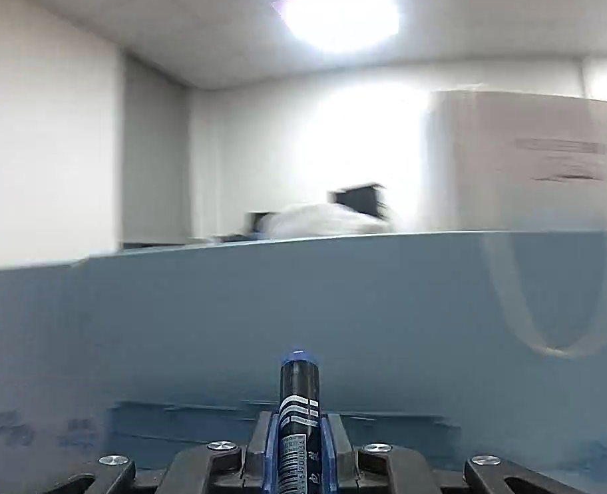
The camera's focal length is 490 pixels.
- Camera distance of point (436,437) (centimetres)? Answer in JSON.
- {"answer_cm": 22.8}
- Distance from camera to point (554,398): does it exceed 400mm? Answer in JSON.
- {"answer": false}
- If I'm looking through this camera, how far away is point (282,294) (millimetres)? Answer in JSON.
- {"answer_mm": 287}
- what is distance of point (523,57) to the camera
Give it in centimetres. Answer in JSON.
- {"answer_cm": 355.4}
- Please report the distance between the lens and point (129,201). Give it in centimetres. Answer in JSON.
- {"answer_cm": 331.6}
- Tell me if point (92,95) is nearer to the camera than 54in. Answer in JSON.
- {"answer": false}
